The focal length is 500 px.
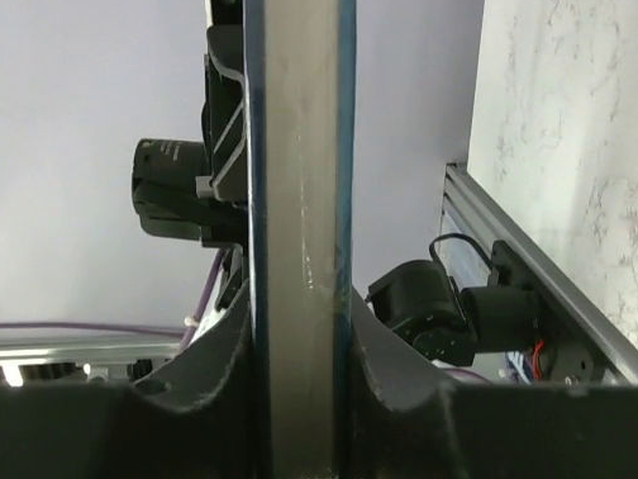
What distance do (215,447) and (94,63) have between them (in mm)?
692

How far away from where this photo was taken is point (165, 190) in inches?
13.34

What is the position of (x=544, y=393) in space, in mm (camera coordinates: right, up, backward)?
(16, -11, -35)

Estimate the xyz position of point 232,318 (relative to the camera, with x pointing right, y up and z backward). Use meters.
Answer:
(-0.019, -0.017, -0.110)

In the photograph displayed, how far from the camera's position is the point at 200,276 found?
800 millimetres

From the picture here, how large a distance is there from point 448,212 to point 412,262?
29.0 centimetres

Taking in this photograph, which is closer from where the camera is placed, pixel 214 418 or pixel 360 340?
pixel 214 418

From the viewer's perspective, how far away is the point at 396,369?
0.271 ft

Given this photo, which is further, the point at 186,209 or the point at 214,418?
the point at 186,209

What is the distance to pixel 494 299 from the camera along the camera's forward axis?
454 millimetres

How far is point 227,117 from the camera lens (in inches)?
10.35

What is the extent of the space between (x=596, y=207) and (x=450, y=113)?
35.4cm

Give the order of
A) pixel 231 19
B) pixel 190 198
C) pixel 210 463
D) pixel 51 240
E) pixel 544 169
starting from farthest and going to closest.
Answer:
pixel 51 240 > pixel 544 169 > pixel 190 198 > pixel 231 19 > pixel 210 463

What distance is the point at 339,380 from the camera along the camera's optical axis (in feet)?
0.312

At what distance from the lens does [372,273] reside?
2.664ft

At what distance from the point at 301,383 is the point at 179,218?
0.280 metres

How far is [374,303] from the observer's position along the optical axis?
18.38 inches

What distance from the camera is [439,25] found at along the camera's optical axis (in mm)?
638

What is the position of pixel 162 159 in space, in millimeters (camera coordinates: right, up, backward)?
(-109, 56, -339)

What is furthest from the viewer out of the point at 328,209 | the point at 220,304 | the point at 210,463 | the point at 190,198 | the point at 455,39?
the point at 455,39

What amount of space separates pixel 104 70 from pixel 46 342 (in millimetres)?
481

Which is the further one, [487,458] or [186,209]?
[186,209]

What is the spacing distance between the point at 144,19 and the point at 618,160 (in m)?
0.560
